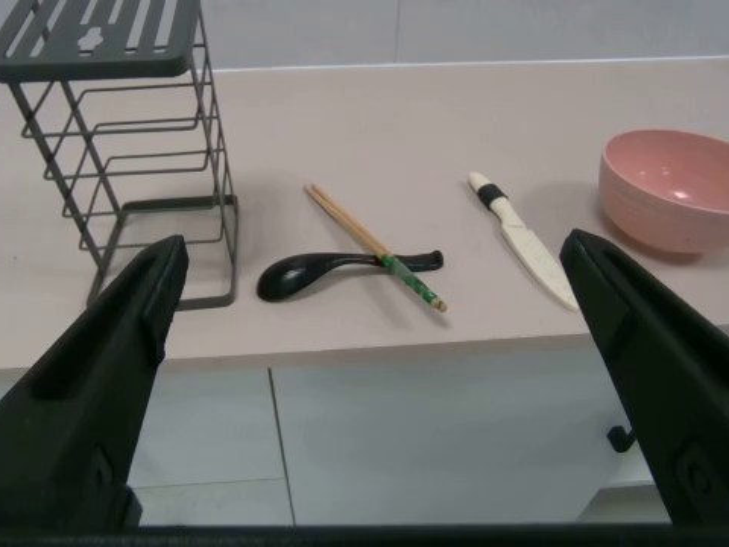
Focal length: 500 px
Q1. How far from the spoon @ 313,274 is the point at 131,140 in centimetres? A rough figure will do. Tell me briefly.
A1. Just about 38 cm.

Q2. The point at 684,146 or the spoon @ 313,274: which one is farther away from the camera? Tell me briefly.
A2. The point at 684,146, it's more distant.

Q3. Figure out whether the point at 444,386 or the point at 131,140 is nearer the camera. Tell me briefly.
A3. The point at 444,386, I think.

